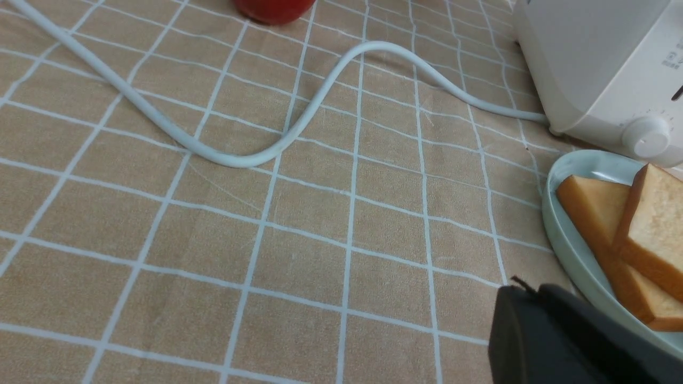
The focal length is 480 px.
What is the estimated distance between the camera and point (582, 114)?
37.8 cm

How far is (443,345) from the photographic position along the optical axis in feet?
0.79

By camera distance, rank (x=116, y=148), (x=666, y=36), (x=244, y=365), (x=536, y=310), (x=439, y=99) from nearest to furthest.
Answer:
(x=536, y=310)
(x=244, y=365)
(x=116, y=148)
(x=666, y=36)
(x=439, y=99)

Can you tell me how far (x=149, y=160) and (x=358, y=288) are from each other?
123mm

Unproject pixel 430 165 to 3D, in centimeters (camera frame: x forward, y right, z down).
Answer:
(33.9, 6.0, -2.3)

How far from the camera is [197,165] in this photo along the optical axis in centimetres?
25.3

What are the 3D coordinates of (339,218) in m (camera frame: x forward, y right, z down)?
(0.269, -0.003, 0.012)

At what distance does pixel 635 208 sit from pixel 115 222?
0.30 meters

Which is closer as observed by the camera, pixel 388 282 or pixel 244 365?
pixel 244 365

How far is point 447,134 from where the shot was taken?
0.37 metres

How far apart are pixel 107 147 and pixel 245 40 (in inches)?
5.83

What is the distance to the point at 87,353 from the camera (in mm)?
175

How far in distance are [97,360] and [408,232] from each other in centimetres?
17.3

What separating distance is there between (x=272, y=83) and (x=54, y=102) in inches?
5.18

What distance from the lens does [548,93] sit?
0.43 meters

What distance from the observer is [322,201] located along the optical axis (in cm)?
27.3

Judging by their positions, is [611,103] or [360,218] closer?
[360,218]

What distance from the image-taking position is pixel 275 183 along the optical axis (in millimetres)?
268

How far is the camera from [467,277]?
28.0 centimetres

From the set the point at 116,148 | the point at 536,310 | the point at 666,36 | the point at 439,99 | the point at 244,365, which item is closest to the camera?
the point at 536,310

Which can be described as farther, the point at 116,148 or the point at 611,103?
the point at 611,103

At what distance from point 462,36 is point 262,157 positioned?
13.42 inches

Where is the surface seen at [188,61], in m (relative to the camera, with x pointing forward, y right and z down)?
(0.307, -0.099, -0.086)
